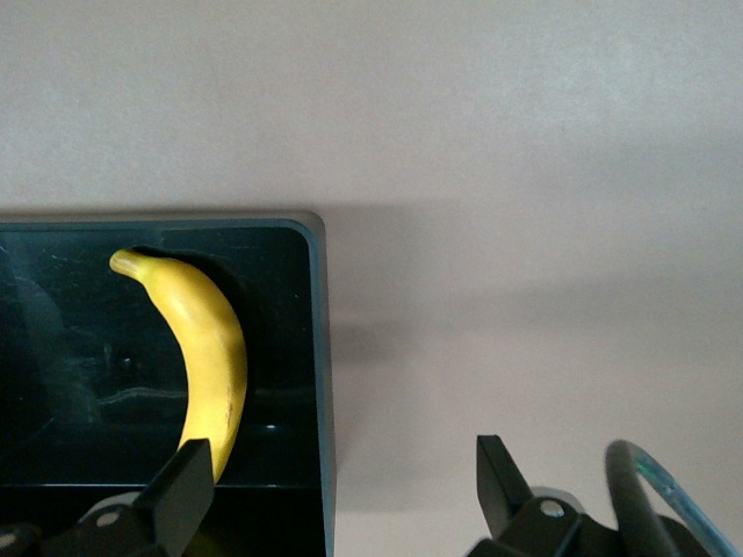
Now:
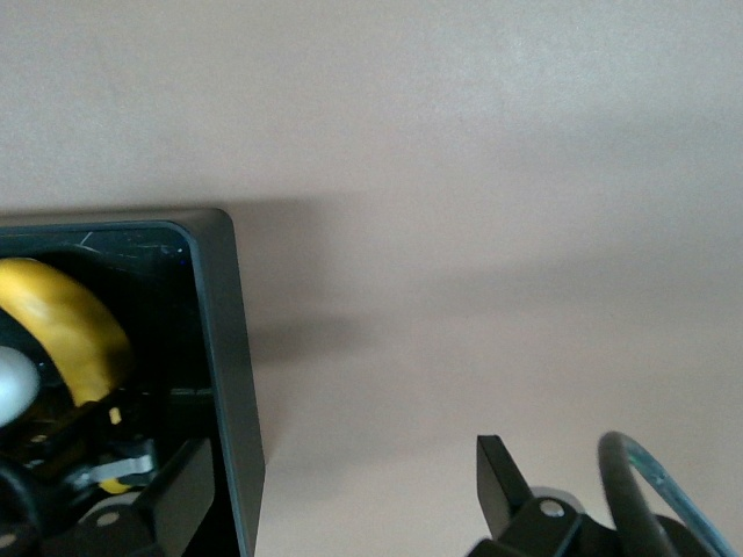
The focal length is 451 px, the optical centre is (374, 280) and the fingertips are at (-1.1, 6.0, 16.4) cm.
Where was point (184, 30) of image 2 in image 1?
[290, 35]
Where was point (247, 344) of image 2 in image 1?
[329, 345]
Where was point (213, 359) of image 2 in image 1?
[315, 357]
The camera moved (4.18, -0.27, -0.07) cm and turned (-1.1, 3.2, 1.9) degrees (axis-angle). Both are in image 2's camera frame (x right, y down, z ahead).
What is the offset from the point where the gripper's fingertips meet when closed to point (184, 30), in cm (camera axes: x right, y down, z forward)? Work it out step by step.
Same point in image 1: (290, 35)
Lens distortion: small
With the camera's turn undone = (290, 35) rotated by (1.1, -3.2, -1.9) degrees = (254, 24)
Disparity in x = 254 - 184 = 70 px
Pixels from centre = 254 - 374 = -120 px
Depth = (focal length * move right - pixels from centre * move ahead) / disparity = (451 * 4.18 - (-120) * (-0.07)) / 70 = (1885.18 - 8.4) / 70 = 1876.78 / 70 = 26.8 cm
Right of the camera ~ -11.5 cm
Down from the camera ~ -15.0 cm
From the fingertips = (right, down, depth) - fingertips = (-11.5, -15.0, 26.8) - (-1.1, 6.0, 16.4) = (-10.4, -21.0, 10.4) cm
Between the fingers? no
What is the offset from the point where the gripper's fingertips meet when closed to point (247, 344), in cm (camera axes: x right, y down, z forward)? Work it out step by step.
Same point in image 1: (329, 345)
Lens distortion: small
With the camera's turn undone = (329, 345) rotated by (1.1, -3.2, -1.9) degrees = (306, 338)
Disparity in x = 306 - 247 = 59 px
Pixels from centre = 306 - 374 = -68 px
Depth = (focal length * move right - pixels from centre * move ahead) / disparity = (451 * 4.18 - (-68) * (-0.07)) / 59 = (1885.18 - 4.76) / 59 = 1880.42 / 59 = 31.9 cm
Right of the camera = (x - centre x) * depth / focal length = (247 - 374) * 31.9 / 451 = -9.0 cm
Down from the camera = (y - centre y) * depth / focal length = (344 - 280) * 31.9 / 451 = 4.5 cm
From the fingertips = (right, down, depth) - fingertips = (-9.0, 4.5, 31.9) - (-1.1, 6.0, 16.4) = (-7.9, -1.5, 15.5) cm
Between the fingers? no
